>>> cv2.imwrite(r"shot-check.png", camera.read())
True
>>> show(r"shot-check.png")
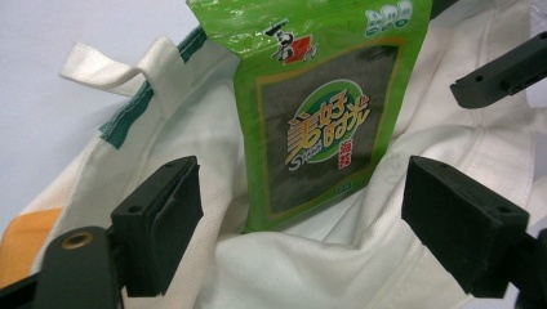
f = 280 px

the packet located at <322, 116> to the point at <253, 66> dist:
0.06 m.
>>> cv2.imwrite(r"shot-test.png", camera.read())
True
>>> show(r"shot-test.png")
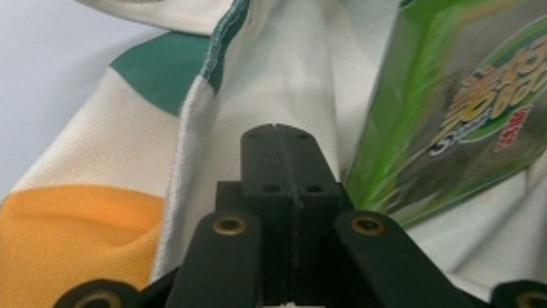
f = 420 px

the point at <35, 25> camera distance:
0.21 m.
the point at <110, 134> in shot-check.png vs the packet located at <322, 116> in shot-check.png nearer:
The point at <110, 134> in shot-check.png.
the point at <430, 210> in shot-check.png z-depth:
0.08 m.
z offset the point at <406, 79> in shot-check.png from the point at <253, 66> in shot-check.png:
0.06 m.
